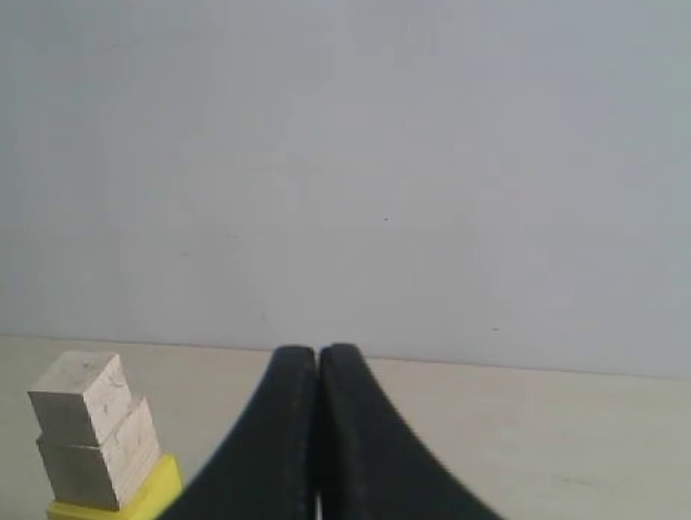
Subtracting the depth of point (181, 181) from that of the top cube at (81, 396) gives -323 mm.
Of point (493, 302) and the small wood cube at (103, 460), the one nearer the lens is the small wood cube at (103, 460).
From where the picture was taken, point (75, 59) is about 696 mm away.
